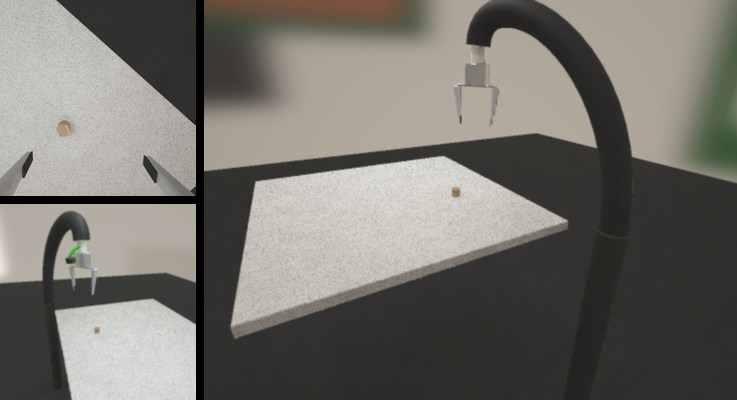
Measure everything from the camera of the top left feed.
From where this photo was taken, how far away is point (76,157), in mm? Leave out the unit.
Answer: 436
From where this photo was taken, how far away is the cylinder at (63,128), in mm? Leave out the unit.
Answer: 390
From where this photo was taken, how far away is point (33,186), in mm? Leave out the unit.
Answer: 441
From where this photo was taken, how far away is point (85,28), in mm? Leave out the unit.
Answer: 383
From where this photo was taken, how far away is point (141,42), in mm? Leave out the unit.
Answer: 1300
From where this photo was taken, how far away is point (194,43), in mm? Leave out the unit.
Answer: 1334
